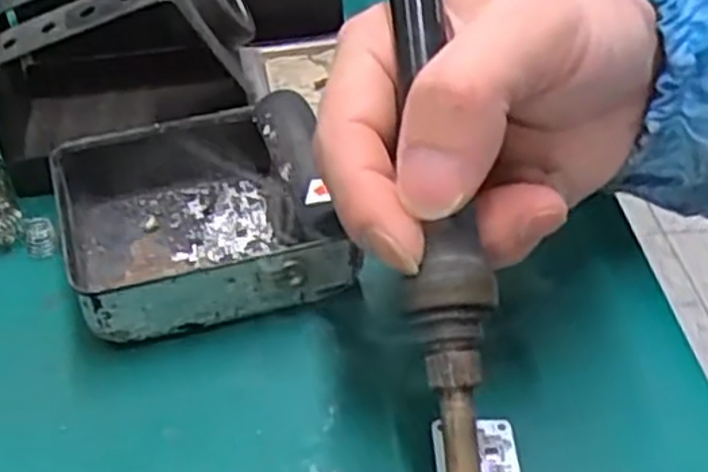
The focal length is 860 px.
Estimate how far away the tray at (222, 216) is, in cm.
29.0
